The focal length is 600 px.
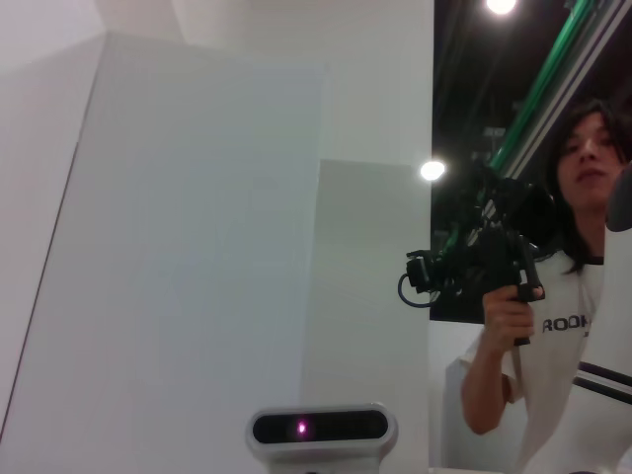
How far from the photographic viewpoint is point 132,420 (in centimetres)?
86.7

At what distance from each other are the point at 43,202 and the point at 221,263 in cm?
27.8

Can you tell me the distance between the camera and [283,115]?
107.7 centimetres

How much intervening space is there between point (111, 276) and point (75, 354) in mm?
127

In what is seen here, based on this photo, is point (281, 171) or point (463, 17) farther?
point (463, 17)

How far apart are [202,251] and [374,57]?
1.61 meters

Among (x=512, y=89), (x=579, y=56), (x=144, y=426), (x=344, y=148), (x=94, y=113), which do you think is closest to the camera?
(x=144, y=426)

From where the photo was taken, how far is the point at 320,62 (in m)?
2.34

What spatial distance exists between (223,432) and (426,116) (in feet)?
5.42

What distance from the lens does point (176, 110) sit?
1050 mm

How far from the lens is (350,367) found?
76.33 inches

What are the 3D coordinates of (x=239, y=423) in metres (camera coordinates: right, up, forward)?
(-0.102, -0.269, 0.886)

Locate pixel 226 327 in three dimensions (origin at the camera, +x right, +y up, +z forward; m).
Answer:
(-0.129, -0.136, 0.936)

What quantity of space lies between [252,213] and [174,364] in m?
0.27

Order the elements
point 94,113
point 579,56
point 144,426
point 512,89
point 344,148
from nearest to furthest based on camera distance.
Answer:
point 144,426 → point 94,113 → point 344,148 → point 579,56 → point 512,89

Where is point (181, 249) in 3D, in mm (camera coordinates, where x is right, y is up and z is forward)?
(-206, -15, 969)

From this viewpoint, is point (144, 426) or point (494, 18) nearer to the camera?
point (144, 426)

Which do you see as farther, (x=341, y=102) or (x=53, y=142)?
(x=341, y=102)

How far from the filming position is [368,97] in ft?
7.47

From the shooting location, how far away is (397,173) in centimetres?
217.5

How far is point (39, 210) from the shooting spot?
89.4cm

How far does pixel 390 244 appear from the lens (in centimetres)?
209.1

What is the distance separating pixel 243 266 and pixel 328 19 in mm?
1727
